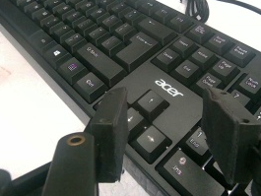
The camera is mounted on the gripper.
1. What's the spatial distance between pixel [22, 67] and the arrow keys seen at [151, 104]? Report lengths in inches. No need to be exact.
Just about 5 inches.
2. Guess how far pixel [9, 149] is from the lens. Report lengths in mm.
The depth is 157 millimetres.
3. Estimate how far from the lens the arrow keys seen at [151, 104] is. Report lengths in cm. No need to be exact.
Roughly 14 centimetres from the viewpoint.
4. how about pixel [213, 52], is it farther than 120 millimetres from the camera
yes
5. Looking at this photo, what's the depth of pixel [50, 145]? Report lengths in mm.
Estimated at 155 millimetres.
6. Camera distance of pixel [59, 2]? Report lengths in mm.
Its depth is about 228 millimetres.
